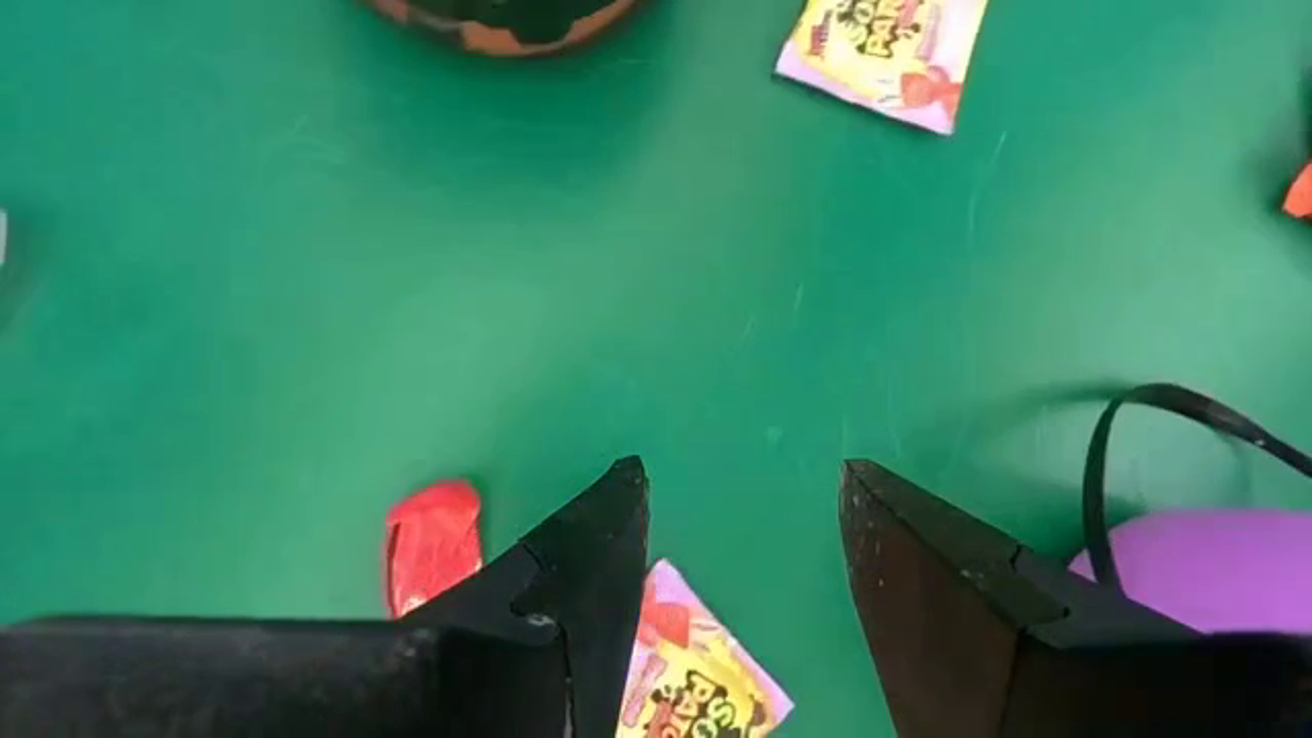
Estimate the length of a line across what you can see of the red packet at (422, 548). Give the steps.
True span ≈ 3.1 cm
Edge pixels: (386, 550), (480, 546)
Span in pixels = √((480 - 386)² + (550 - 546)²) = 94 px
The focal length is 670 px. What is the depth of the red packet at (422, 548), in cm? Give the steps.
Distance = focal length · true span / span in pixels = 670 · 3.1 / 94 = 22.1 cm
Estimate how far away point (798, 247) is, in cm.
27.3
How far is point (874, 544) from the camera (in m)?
0.087
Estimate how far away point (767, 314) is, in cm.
26.8
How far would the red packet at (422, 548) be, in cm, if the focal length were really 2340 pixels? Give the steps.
Distance = focal length · true span / span in pixels = 2340 · 3.1 / 94 = 77.2 cm
